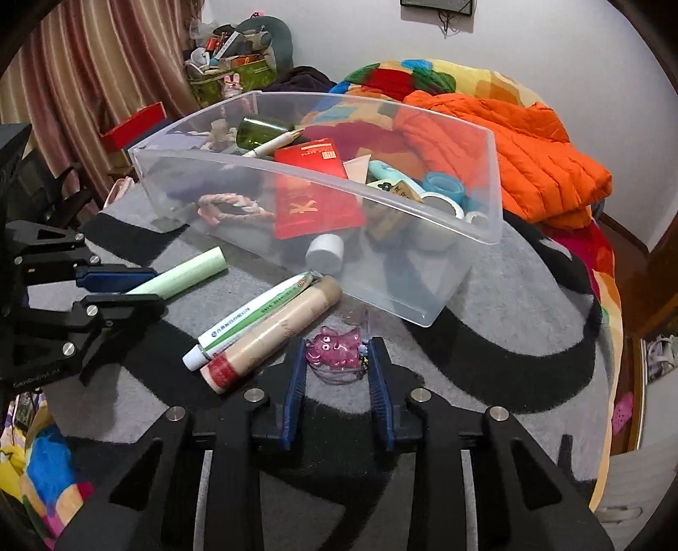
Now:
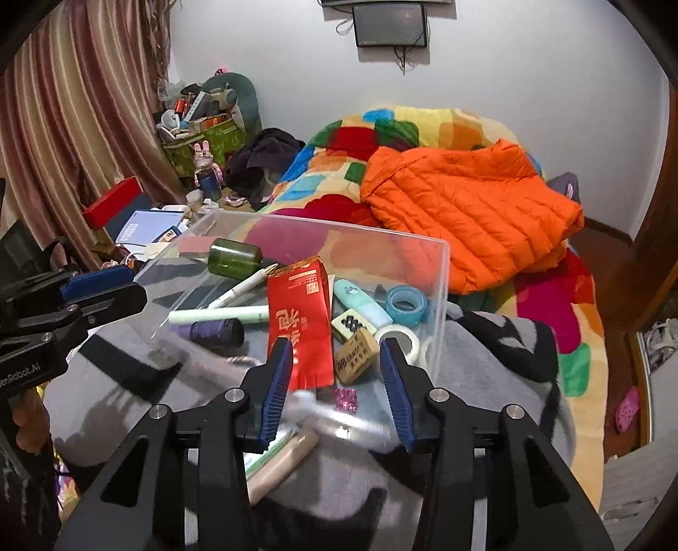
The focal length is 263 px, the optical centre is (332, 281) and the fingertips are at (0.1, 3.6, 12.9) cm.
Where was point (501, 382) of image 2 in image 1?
[543, 277]
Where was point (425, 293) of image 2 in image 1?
[464, 182]
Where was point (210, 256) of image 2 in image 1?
[241, 128]
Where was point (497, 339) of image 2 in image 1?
[538, 239]
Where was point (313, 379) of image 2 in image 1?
[336, 223]
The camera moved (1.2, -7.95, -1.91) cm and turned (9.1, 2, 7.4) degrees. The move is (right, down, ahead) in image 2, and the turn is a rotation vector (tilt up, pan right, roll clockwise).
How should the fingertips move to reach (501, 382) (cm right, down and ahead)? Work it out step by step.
In image 1: (543, 277)
Lens distortion: too large to triangulate
Depth by eye: about 17.0 cm
Right of the camera: about 13.7 cm
Down from the camera: about 8.3 cm
Offset = (right, down, depth) - fingertips = (13.7, 8.3, 17.0) - (0.1, 3.6, 12.9) = (13.6, 4.7, 4.1) cm
Is that point where the fingertips would close? no
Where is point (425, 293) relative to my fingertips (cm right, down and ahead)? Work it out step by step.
In image 1: (464, 182)
Lens distortion: too large to triangulate
Depth by eye: about 23.8 cm
Right of the camera: about 8.8 cm
Down from the camera: about 1.1 cm
Offset = (right, down, depth) - fingertips = (8.8, 1.1, 23.8) - (0.1, 3.6, 12.9) = (8.7, -2.5, 10.9) cm
Is that point where the fingertips would close? no
